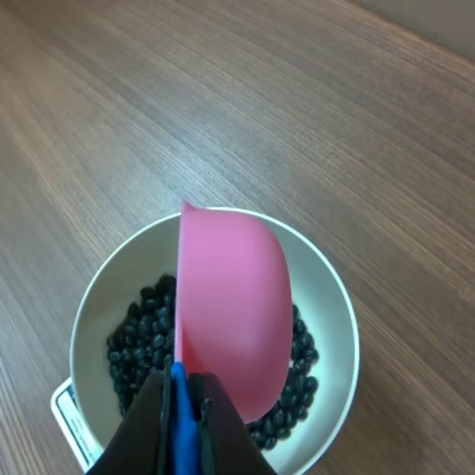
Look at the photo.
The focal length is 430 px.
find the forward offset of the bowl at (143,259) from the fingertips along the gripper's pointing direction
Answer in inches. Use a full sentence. Counting only the direction the gripper points, the bowl at (143,259) is ahead of the jaw tips by 7.7 in.
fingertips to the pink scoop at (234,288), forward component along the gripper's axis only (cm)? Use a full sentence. The axial distance from the jaws to the pink scoop at (234,288) is 3.4 cm.
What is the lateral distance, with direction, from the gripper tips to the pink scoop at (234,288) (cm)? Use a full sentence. I need to move sideways to line up with the pink scoop at (234,288), and the move is 1.4 cm right.
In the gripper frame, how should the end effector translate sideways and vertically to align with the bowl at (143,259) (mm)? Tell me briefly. Move 30 mm left and 68 mm down.
